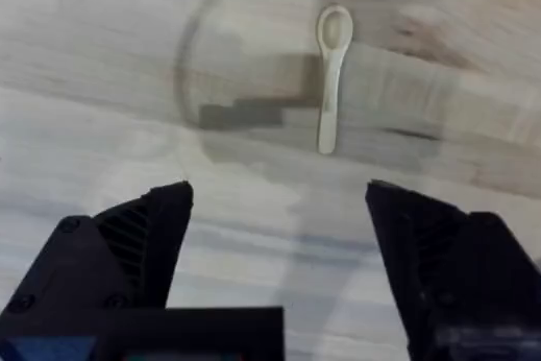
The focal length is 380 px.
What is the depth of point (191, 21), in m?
0.272
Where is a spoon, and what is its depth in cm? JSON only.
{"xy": [330, 74], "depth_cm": 28.8}
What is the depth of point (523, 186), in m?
0.339
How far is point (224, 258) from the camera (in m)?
0.358
